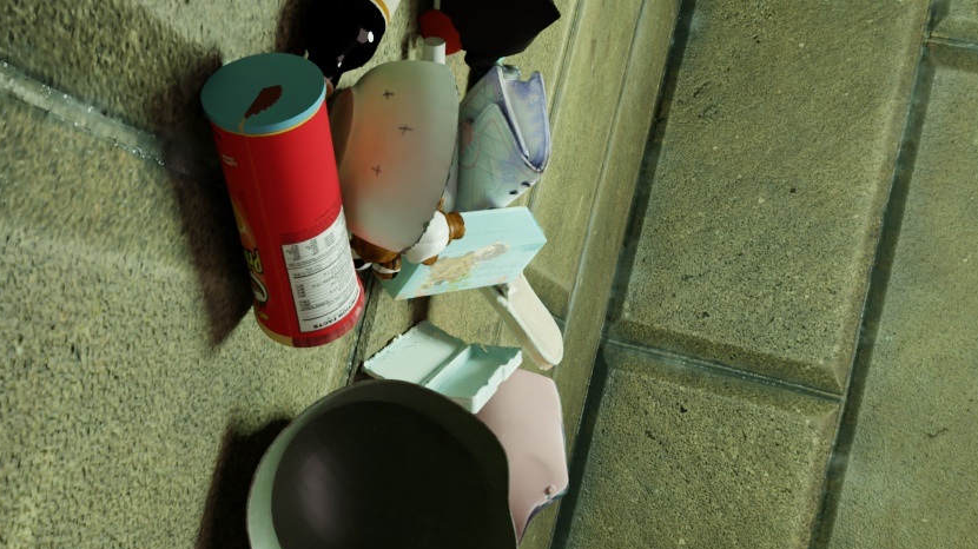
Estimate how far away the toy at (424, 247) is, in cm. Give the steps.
Opposite edges: (355, 266), (464, 221)
Actual span parallel to the image plane: about 10.9 cm
Span in pixels = sqrt((464 - 355)^2 + (266 - 221)^2) = 118 px
Focal length: about 1080 px
Depth = focal length * actual span / span in pixels = 1080 * 10.9 / 118 = 99.8 cm
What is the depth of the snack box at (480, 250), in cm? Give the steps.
Opposite edges: (403, 260), (546, 239)
Actual span parallel to the image plane: about 15.0 cm
Span in pixels = sqrt((546 - 403)^2 + (260 - 239)^2) = 145 px
Depth = focal length * actual span / span in pixels = 1080 * 15.0 / 145 = 111.7 cm
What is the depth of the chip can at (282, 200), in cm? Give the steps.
Opposite edges: (254, 55), (326, 343)
Actual span parallel to the image plane: about 21.4 cm
Span in pixels = sqrt((326 - 254)^2 + (343 - 55)^2) = 297 px
Depth = focal length * actual span / span in pixels = 1080 * 21.4 / 297 = 77.8 cm
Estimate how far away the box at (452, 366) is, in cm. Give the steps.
Opposite edges: (362, 369), (522, 356)
Actual span parallel to the image plane: about 17.8 cm
Span in pixels = sqrt((522 - 362)^2 + (369 - 356)^2) = 161 px
Depth = focal length * actual span / span in pixels = 1080 * 17.8 / 161 = 119.4 cm
